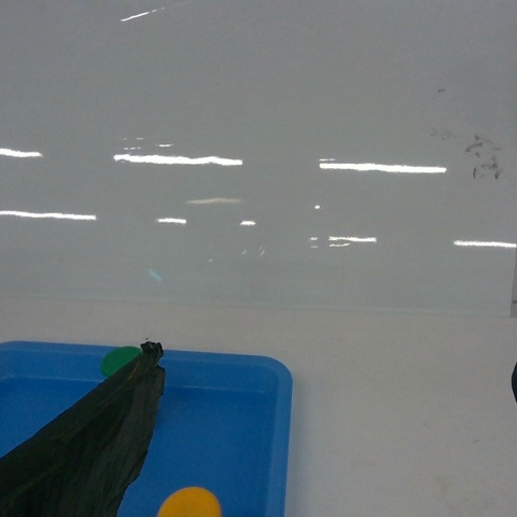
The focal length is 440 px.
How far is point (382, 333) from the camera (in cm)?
54.9
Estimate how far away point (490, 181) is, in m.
0.599
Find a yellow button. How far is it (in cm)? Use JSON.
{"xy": [194, 501], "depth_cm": 27.1}
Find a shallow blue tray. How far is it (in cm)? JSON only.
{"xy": [220, 441], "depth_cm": 39.5}
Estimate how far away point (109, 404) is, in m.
0.079
